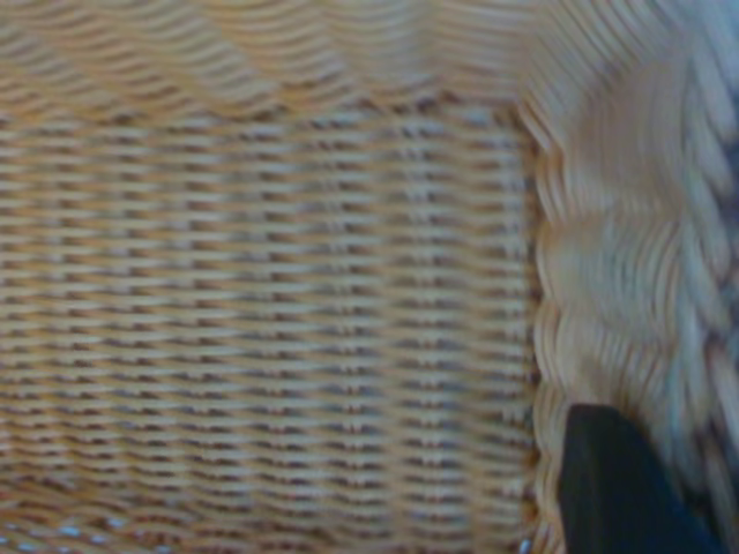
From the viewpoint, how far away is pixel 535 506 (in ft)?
0.62

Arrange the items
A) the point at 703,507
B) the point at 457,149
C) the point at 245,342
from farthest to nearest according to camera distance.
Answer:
1. the point at 245,342
2. the point at 457,149
3. the point at 703,507

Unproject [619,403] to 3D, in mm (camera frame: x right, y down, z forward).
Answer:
(45, 21, 123)

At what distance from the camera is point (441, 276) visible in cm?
18.9

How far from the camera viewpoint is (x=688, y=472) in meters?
0.12

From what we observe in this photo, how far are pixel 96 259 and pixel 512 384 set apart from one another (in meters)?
0.13

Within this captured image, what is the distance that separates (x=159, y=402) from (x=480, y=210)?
11.2cm

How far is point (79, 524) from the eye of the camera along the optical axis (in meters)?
0.21

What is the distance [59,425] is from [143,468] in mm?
30

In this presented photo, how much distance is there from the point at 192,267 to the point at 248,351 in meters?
0.03

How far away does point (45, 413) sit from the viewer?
0.22m

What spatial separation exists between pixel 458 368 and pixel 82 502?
0.12m

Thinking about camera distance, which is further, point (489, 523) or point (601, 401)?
point (489, 523)

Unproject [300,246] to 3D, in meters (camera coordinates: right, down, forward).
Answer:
(-0.018, -0.010, 0.199)

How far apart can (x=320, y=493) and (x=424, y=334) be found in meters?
0.06

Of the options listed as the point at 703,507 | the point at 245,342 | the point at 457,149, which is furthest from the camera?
the point at 245,342

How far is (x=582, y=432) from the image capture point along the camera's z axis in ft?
0.38

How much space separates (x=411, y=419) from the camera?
7.76 inches

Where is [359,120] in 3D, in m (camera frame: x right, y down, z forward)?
(-0.001, -0.042, 0.183)

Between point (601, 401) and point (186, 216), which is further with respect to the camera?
point (186, 216)

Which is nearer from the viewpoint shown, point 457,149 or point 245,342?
point 457,149

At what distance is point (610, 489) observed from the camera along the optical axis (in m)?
0.10

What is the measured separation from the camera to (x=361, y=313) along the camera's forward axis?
19.8cm
